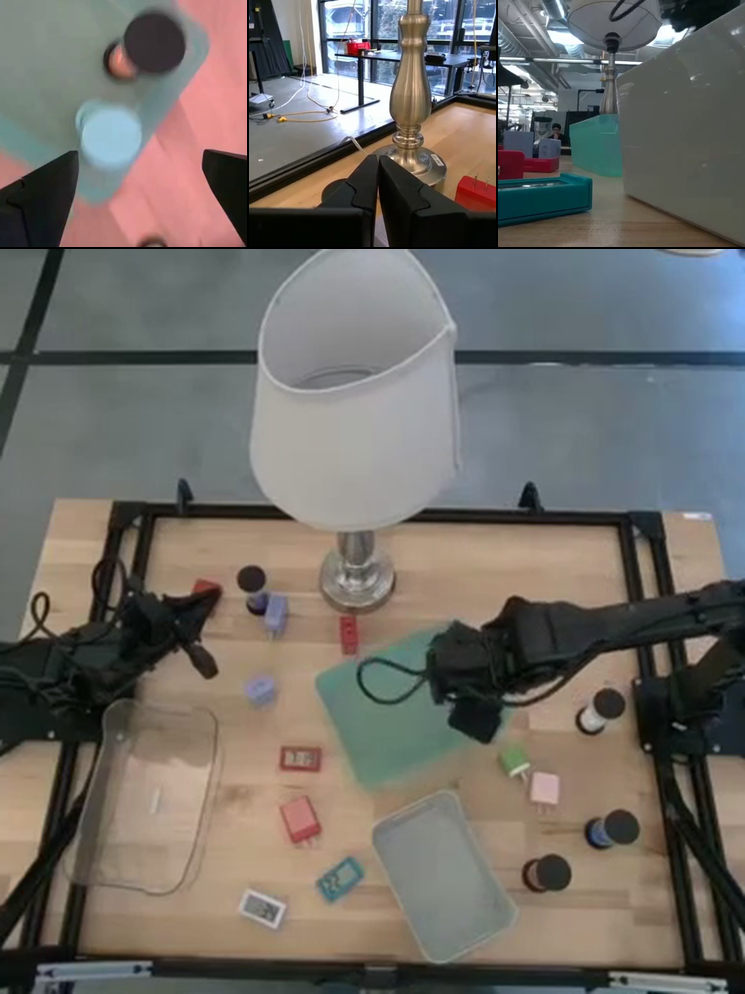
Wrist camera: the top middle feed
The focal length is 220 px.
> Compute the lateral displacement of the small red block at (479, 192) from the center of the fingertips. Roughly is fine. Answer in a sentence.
I need to move sideways to line up with the small red block at (479, 192), and the move is 5 in right.
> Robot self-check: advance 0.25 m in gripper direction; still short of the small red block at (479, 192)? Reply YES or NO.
NO
